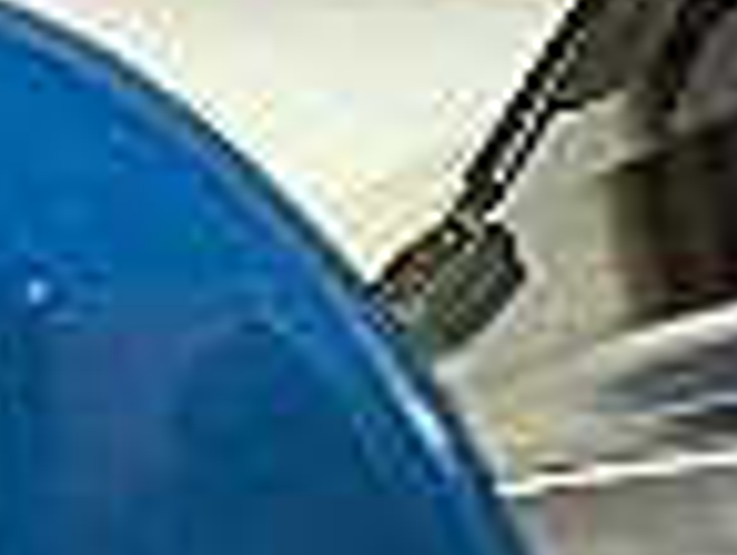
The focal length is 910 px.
> What is the depth value of the point at (449, 438), in inches?
3.6
> Can you tell me which is farther away, the point at (45, 408) or the point at (186, 136)?
point at (45, 408)
> The point at (35, 469) — depth, in inches?
6.9
> For my depth test, please say which of the point at (439, 428) and the point at (35, 509) is the farther object.
point at (35, 509)
> Is it more than 3 inches from the camera to the point at (35, 166)?
Yes
> Between the point at (439, 428) and the point at (45, 408), how far is it, in inches?
4.2
> What's the spatial distance between the point at (186, 136) and the point at (35, 509), in inches?
4.0
